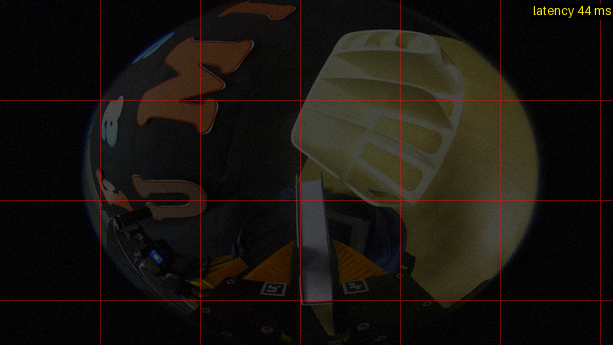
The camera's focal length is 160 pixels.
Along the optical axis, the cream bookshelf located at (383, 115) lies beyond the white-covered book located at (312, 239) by 17.6 cm.
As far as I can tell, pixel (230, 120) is 38.8 cm from the camera.
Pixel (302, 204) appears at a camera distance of 15.8 cm.
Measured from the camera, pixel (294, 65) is 36.6 cm away.
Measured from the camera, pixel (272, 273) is 8.6 cm away.
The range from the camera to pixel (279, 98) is 42.0 cm.
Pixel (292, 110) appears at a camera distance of 46.5 cm.
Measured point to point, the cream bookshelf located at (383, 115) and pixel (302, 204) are 31.5 cm apart.
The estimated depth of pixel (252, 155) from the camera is 49.5 cm.
